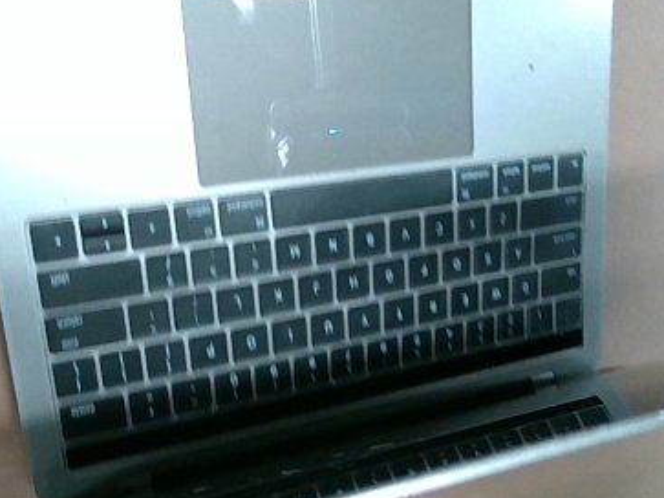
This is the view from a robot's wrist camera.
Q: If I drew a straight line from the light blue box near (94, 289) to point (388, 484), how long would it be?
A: I'd need a view that shows the light blue box, and this one doesn't.
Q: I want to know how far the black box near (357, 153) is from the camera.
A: This photo doesn't show any black box.
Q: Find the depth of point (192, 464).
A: Approximately 11.7 in
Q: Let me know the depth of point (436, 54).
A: Approximately 13.0 in
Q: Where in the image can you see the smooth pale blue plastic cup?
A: I don't see a smooth pale blue plastic cup.
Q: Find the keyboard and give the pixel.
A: (313, 292)
